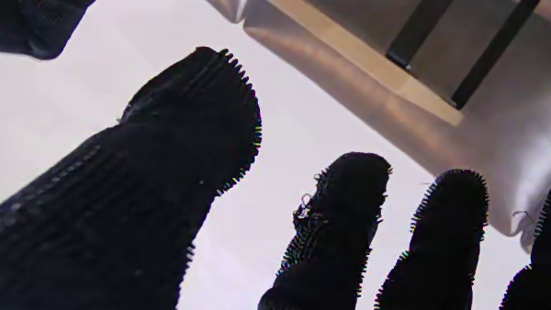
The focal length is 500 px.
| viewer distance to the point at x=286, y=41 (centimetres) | 55.3 |
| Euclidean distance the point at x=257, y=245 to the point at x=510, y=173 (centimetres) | 27.7 |
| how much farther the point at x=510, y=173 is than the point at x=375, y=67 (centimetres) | 16.1 |
